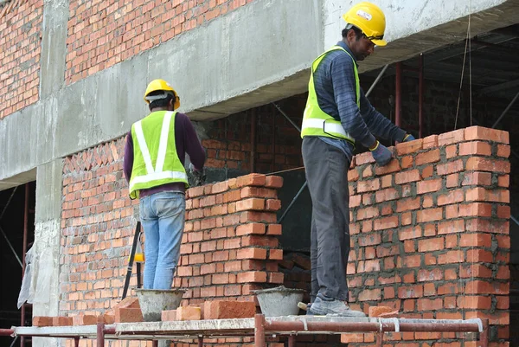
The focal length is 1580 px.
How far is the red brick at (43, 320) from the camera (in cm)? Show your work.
Edges: (32, 321), (52, 321)
True size ≈ 14.8 cm
Apparent size = 52 − 32 = 20 px
Depth = focal length × true size / apparent size = 1580 × 14.8 / 20 = 1169.2 cm
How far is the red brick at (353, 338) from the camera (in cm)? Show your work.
Edges: (340, 338), (363, 338)
True size ≈ 15.0 cm
Apparent size = 363 − 340 = 23 px
Depth = focal length × true size / apparent size = 1580 × 15.0 / 23 = 1030.4 cm
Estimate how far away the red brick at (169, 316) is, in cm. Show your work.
Edges: (161, 315), (176, 315)
True size ≈ 9.2 cm
Apparent size = 176 − 161 = 15 px
Depth = focal length × true size / apparent size = 1580 × 9.2 / 15 = 969.1 cm
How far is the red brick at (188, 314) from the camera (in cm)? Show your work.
Edges: (176, 313), (201, 313)
True size ≈ 14.3 cm
Apparent size = 201 − 176 = 25 px
Depth = focal length × true size / apparent size = 1580 × 14.3 / 25 = 903.8 cm
